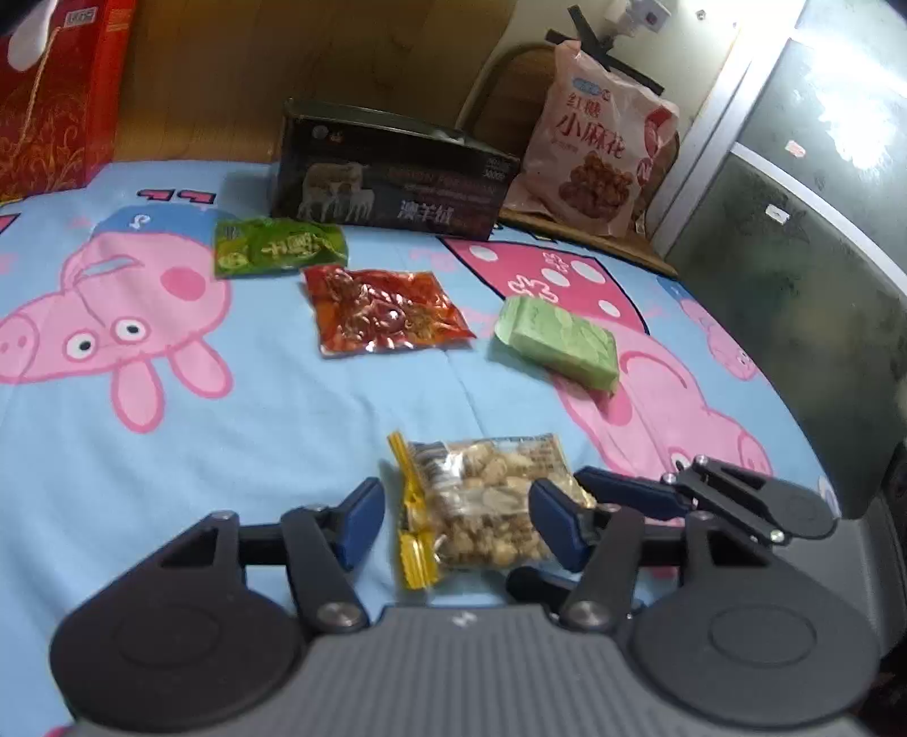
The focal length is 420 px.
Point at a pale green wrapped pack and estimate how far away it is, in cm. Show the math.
Position in the image: (558, 340)
Endpoints: (499, 312), (619, 369)
Apparent size = sqrt((619 - 499)**2 + (369 - 312)**2) = 133 px
Real size ~ 8.2 cm
Distance = focal length * real size / apparent size = 420 * 8.2 / 133 = 25.9 cm
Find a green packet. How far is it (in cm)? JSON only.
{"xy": [278, 246], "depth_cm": 23.5}
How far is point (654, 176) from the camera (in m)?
0.60
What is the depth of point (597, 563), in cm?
7.3
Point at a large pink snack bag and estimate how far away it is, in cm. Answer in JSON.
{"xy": [596, 159], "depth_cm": 43.8}
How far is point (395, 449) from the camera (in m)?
0.16
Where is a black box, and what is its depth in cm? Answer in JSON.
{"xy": [390, 182], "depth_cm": 29.7}
